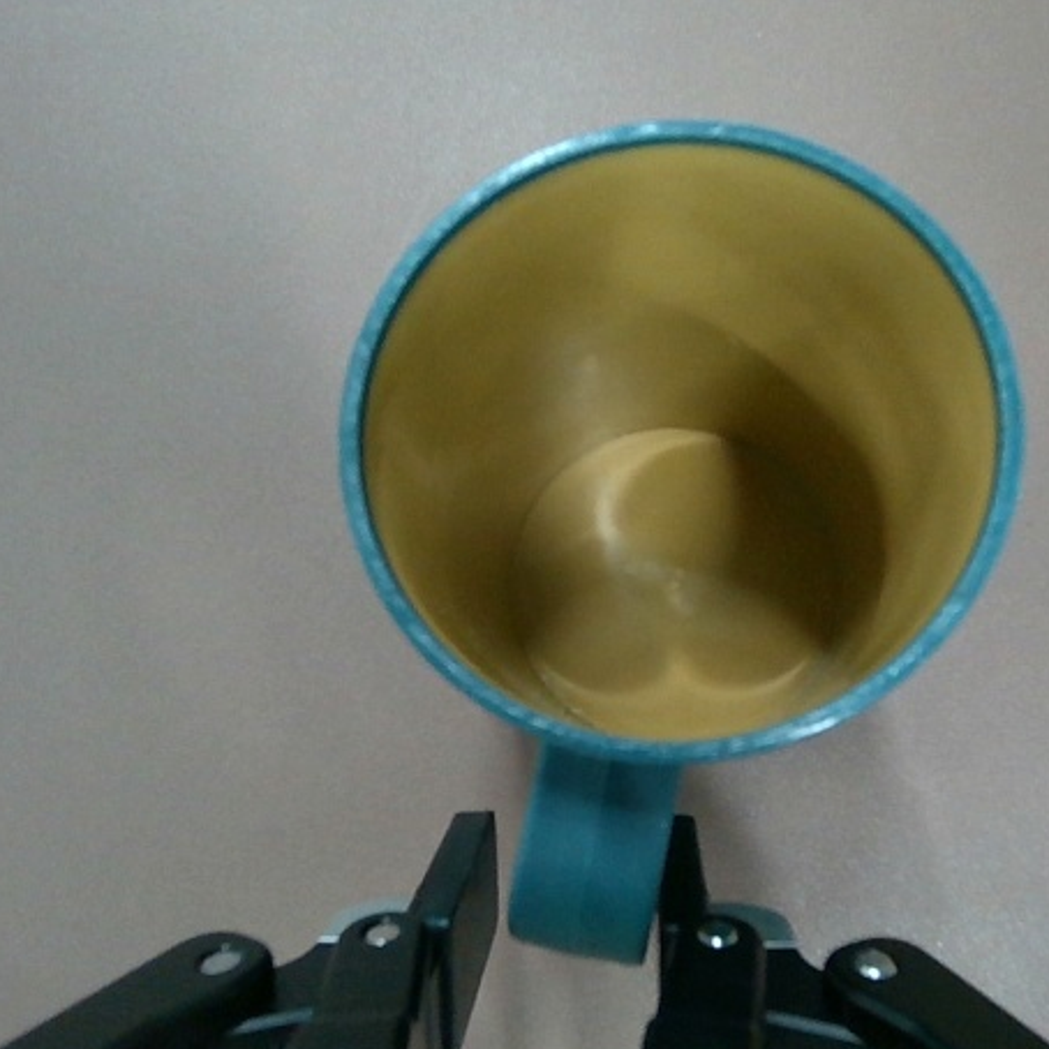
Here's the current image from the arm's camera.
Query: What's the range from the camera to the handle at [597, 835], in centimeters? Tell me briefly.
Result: From the lens, the handle at [597, 835] is about 12.7 centimeters away.
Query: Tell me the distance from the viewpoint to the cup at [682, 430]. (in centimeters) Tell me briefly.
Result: Measured from the camera, the cup at [682, 430] is 19.5 centimeters away.
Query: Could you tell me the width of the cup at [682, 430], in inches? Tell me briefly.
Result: Side to side, the width of the cup at [682, 430] is about 3.0 inches.
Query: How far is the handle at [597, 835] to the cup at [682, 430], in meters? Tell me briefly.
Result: The cup at [682, 430] lies at a distance from the handle at [597, 835] of about 0.097 meters.
